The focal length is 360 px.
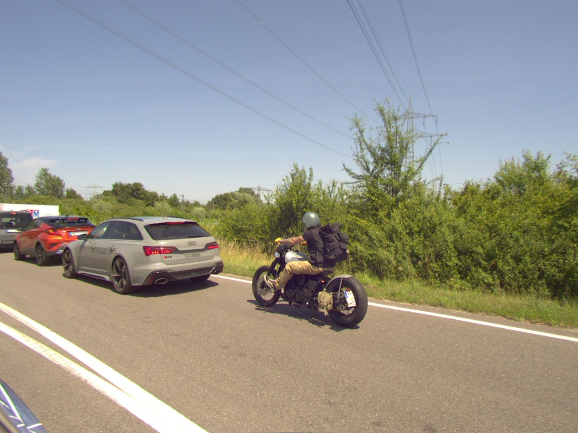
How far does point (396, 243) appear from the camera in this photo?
8684 mm

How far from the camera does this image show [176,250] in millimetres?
6781

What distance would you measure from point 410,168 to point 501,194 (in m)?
2.27

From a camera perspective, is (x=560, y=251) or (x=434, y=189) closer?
(x=560, y=251)

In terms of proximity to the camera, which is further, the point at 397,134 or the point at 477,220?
the point at 397,134

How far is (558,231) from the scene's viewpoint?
6.72m

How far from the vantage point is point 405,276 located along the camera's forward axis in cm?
814

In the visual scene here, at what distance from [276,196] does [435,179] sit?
35.5ft

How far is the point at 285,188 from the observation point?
19.9 meters

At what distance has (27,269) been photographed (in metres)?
10.9

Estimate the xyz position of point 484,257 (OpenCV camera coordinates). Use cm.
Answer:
(392, 80, 721)

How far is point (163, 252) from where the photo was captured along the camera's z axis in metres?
6.62

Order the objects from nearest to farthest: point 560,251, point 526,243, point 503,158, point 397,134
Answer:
1. point 560,251
2. point 526,243
3. point 397,134
4. point 503,158

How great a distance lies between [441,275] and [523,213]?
6.59ft

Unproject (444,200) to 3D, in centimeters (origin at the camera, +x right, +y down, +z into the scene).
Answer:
(384, -39, 889)

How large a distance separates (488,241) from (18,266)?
13499 millimetres

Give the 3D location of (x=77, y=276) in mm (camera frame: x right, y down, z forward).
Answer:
(-5145, 1418, 8788)

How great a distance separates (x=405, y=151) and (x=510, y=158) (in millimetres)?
6474

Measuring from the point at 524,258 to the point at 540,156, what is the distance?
277 inches

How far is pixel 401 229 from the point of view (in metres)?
8.62

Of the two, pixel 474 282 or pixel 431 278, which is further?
pixel 431 278

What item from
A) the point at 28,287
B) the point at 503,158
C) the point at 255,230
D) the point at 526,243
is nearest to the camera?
the point at 526,243

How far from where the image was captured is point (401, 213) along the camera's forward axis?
29.5 ft
